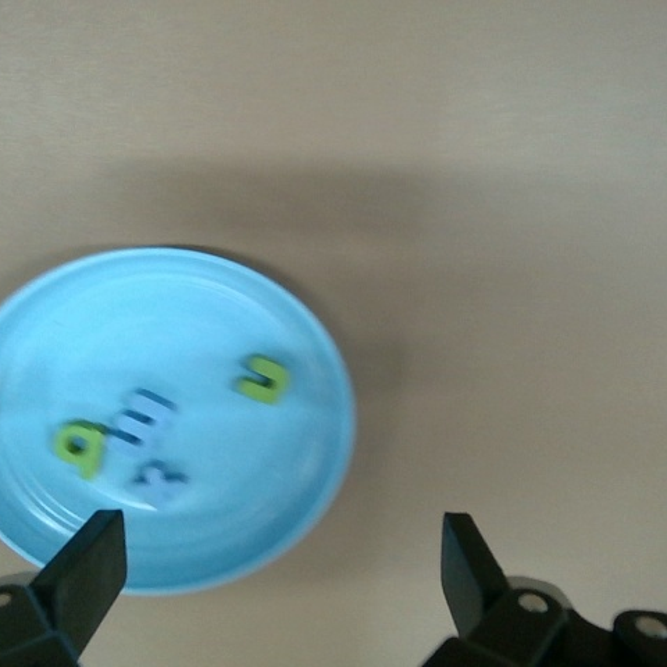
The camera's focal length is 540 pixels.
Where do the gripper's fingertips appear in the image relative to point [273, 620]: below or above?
Above

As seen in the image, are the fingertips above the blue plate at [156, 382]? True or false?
False

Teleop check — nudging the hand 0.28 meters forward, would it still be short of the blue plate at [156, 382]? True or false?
False

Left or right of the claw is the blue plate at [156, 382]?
Left

